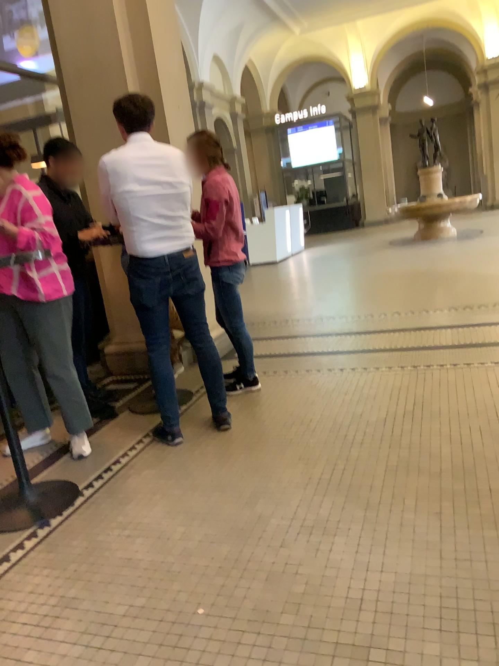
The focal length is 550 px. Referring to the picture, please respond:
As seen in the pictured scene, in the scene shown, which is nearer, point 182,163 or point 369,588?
point 369,588

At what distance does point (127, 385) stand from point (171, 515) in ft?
6.35

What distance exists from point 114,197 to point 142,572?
1731mm

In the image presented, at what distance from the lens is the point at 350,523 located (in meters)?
2.00

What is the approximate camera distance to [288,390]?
352 cm

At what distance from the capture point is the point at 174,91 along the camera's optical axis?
4.48 metres

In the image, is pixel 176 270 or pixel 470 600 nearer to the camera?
pixel 470 600

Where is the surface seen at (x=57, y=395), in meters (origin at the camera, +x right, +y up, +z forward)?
(-1.05, -0.35, 2.99)

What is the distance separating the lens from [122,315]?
15.1 feet

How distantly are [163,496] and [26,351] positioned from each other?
122 centimetres

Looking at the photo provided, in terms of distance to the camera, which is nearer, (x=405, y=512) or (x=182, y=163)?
(x=405, y=512)

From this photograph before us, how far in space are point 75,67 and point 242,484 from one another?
3.37 metres

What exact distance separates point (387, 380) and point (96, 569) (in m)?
2.11

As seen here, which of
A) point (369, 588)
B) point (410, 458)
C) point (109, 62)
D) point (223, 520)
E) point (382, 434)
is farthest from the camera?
point (109, 62)

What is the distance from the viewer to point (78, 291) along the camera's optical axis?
4.56m

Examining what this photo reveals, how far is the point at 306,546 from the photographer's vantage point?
1902 mm

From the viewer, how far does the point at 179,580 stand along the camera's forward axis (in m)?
1.83

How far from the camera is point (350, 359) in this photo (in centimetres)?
396

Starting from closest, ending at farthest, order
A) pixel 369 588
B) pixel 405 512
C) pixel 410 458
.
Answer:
1. pixel 369 588
2. pixel 405 512
3. pixel 410 458

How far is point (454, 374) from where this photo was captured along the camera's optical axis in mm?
3363

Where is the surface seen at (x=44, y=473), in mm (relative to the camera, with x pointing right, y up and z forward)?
(-1044, -720, 2799)

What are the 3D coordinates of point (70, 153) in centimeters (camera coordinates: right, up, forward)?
(-111, 109, 340)

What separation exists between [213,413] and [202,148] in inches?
60.4
